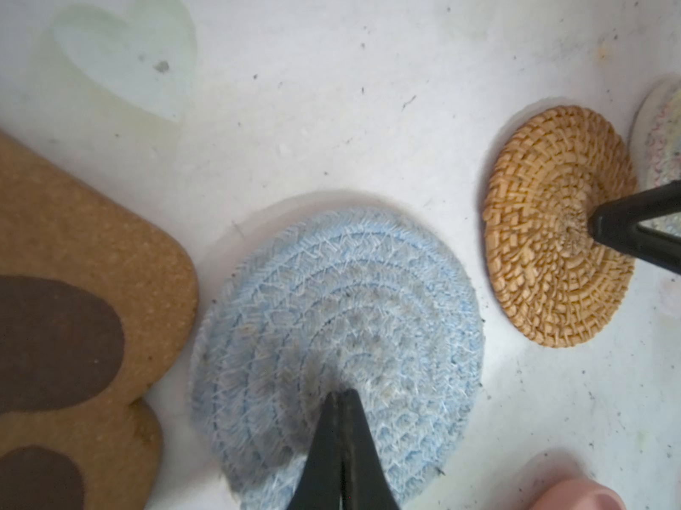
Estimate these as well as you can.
The spot at pixel <676, 294> is at a depth of 7.2 in.
Of the two, the spot at pixel <450, 471> and the spot at pixel <270, 350>, the one nearest the camera is the spot at pixel <270, 350>.
The spot at pixel <543, 317> sits 5.2 in from the camera.
A string stretched from the spot at pixel <390, 89> to the spot at pixel <382, 233> would measure 2.0 in.
The distance from the camera to the spot at pixel <390, 89> is 4.1 in.
The distance from the camera to the spot at pixel <320, 196> is 3.9 in.
